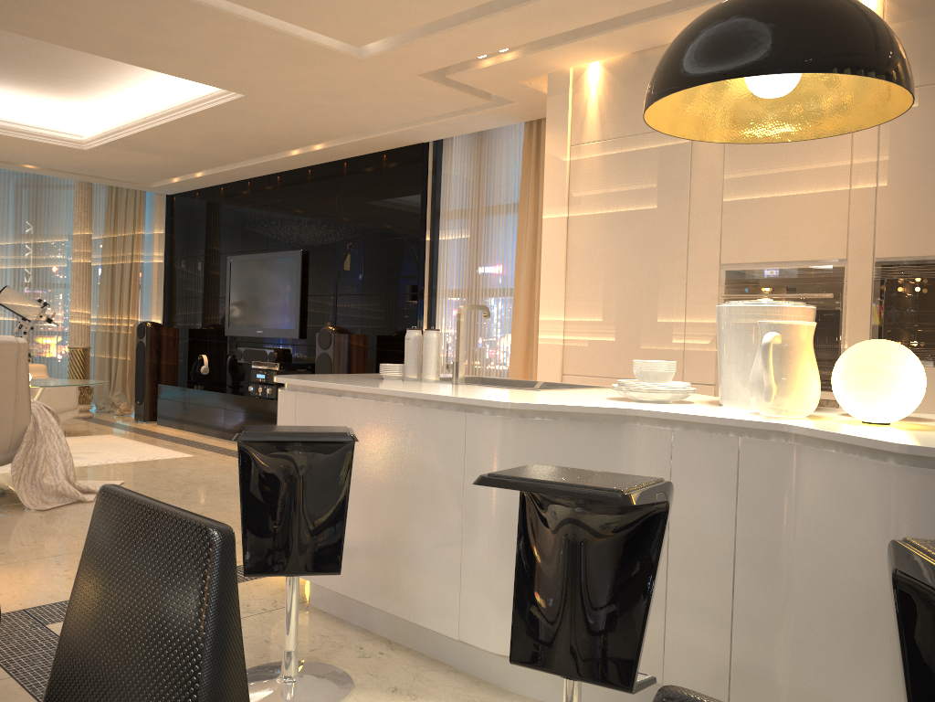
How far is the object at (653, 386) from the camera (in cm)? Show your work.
Edge pixels: (613, 387), (693, 387)
True size ~ 25.5 cm
Size in pixels = 693 - 613 = 80 px
Focal length ~ 810 px
Depth = focal length * true size / size in pixels = 810 * 25.5 / 80 = 258.2 cm
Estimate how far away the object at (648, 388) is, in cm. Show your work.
Edge pixels: (612, 388), (696, 388)
True size ~ 26.6 cm
Size in pixels = 696 - 612 = 84 px
Depth = focal length * true size / size in pixels = 810 * 26.6 / 84 = 256.5 cm
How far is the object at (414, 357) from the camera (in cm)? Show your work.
Edge pixels: (414, 328), (412, 379)
True size ~ 20.6 cm
Size in pixels = sqrt((414 - 412)**2 + (379 - 328)**2) = 51 px
Depth = focal length * true size / size in pixels = 810 * 20.6 / 51 = 327.2 cm
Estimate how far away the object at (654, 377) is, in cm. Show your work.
Edge pixels: (634, 374), (674, 376)
True size ~ 12.7 cm
Size in pixels = sqrt((674 - 634)**2 + (376 - 374)**2) = 40 px
Depth = focal length * true size / size in pixels = 810 * 12.7 / 40 = 257.2 cm
